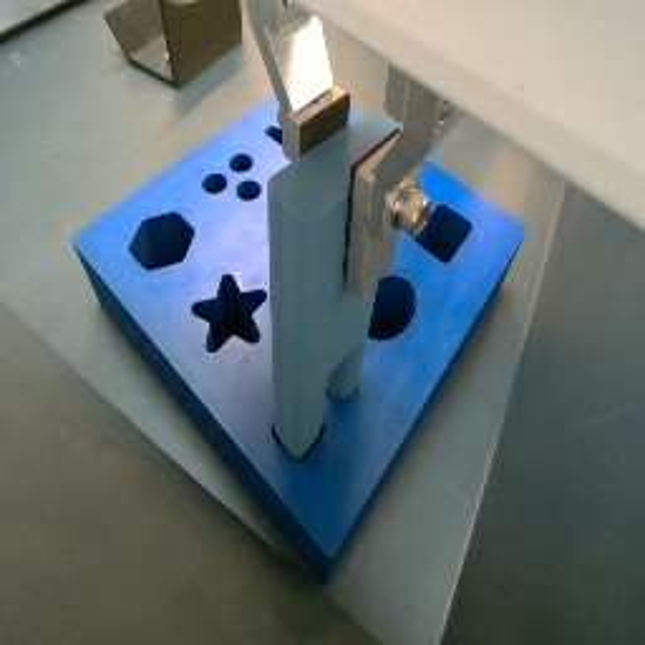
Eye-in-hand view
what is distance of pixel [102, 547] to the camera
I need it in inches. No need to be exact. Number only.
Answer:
6
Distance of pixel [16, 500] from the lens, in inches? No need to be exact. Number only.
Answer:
6
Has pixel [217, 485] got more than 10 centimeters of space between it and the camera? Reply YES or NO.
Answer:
YES
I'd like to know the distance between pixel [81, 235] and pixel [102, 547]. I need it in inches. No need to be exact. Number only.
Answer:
7
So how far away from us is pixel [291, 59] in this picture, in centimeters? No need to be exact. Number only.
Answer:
12
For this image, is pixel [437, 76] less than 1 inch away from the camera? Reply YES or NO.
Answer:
NO
